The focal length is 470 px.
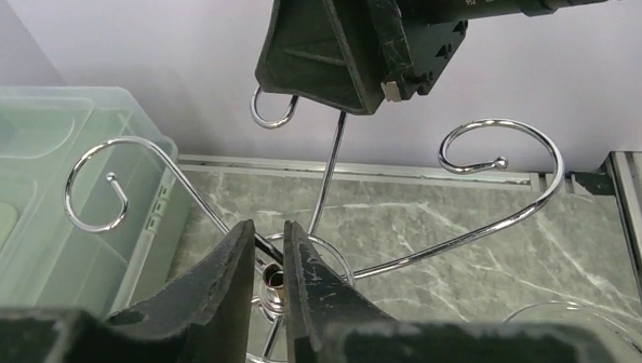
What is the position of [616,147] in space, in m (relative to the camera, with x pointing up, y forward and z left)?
(0.042, 0.590, -0.358)

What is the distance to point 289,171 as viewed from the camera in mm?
638

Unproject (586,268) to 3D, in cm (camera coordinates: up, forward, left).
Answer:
(-9.2, 51.5, -28.1)

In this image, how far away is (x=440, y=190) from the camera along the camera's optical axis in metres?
0.591

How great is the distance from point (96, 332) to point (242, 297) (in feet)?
0.259

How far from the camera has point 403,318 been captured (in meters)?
0.504

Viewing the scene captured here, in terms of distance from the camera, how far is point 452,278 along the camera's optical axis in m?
0.524

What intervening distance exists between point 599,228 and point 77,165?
1.796 ft

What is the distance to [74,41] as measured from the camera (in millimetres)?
559

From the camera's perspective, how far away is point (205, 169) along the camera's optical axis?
25.87 inches

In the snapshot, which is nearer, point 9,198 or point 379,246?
point 9,198

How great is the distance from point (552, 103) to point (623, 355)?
0.879 feet

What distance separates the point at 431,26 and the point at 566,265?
437mm

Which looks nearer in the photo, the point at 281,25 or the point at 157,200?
the point at 281,25

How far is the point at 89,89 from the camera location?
0.453m

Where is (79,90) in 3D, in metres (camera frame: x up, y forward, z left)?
(0.093, 0.454, 0.245)

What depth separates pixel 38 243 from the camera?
0.358m

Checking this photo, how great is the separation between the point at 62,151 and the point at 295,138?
32.4 centimetres

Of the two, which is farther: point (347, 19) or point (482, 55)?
point (482, 55)

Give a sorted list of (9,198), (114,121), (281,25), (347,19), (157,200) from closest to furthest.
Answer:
1. (347,19)
2. (281,25)
3. (9,198)
4. (114,121)
5. (157,200)

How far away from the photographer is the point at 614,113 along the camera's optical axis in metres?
0.544

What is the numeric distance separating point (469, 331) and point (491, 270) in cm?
52.6

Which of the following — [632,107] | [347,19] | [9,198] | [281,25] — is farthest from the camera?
[632,107]
